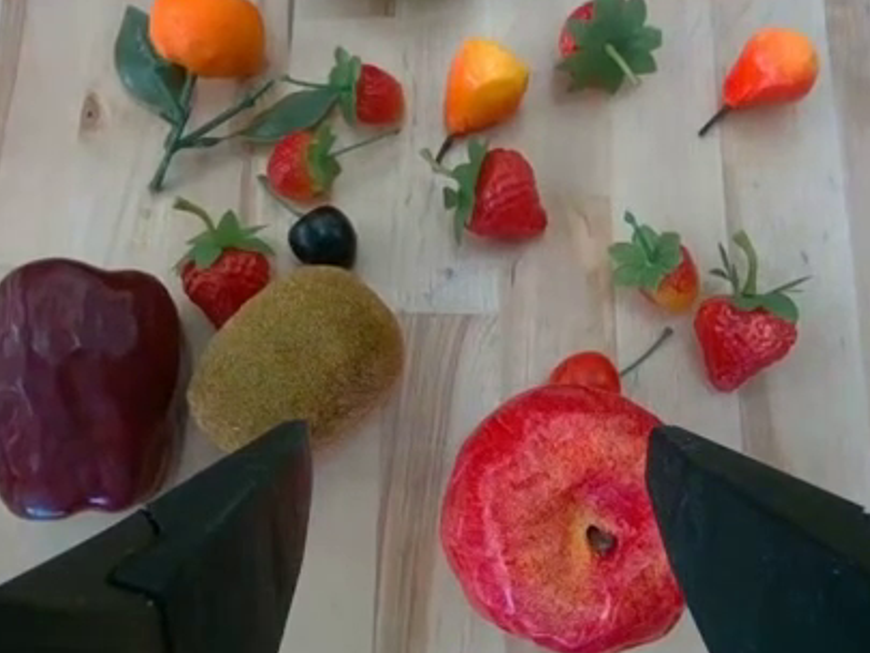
I'm about to grab the brown kiwi at <297, 353>. How wide is it?
=> About 6.8 centimetres
Please report the distance between the lens and the dark red apple at <76, 385>.
=> About 20.8 centimetres
